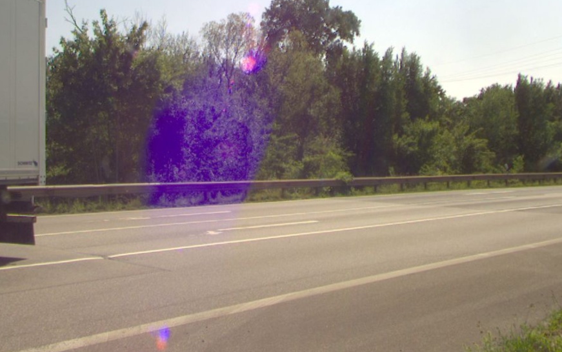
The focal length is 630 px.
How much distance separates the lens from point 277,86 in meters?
52.1

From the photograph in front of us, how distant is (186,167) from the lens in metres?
26.4

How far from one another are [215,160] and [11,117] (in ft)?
77.2

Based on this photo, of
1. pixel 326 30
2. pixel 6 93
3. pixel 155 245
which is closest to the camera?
pixel 6 93

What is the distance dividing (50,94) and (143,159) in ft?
50.8

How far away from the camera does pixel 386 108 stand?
52904mm

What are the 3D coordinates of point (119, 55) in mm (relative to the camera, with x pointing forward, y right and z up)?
(23199, -6056, 4362)

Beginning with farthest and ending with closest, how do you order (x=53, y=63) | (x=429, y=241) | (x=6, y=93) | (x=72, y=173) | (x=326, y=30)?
1. (x=326, y=30)
2. (x=72, y=173)
3. (x=429, y=241)
4. (x=53, y=63)
5. (x=6, y=93)

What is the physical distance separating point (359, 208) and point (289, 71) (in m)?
35.4

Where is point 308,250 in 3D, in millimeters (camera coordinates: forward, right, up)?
(10884, 435, -1212)

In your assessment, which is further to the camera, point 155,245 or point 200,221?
point 200,221

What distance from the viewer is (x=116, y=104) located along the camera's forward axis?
2492 cm

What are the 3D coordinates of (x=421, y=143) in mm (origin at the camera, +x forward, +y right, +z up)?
(52266, 11058, 2501)

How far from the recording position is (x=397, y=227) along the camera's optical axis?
1537 centimetres

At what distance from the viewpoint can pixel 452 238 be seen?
13.2 meters

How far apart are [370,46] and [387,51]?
3.04 m

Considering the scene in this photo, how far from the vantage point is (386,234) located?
544 inches

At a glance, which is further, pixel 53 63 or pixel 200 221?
pixel 200 221

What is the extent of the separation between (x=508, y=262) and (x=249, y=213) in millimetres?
9570

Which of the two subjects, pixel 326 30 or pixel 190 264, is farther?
pixel 326 30

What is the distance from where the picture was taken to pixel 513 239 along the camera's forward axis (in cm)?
1311

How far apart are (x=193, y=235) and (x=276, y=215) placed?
17.4 feet

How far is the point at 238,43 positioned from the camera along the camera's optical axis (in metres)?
53.2
